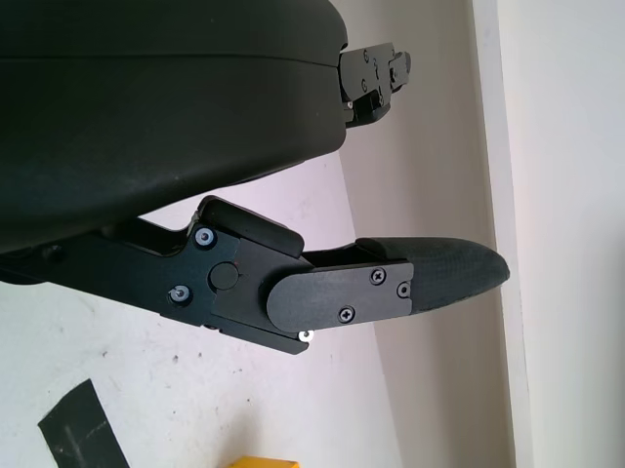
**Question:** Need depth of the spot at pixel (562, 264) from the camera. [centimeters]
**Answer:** Depth: 54.4 cm.

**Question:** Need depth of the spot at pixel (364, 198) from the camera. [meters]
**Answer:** It's roughly 0.597 m from the lens.

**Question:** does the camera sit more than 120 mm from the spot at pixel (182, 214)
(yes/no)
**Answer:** yes

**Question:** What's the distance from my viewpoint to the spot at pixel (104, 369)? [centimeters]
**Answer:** I'd estimate 19.0 cm.

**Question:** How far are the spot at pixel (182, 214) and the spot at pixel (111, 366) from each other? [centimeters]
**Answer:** Just about 10.3 cm.

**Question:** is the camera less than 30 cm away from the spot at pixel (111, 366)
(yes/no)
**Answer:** yes

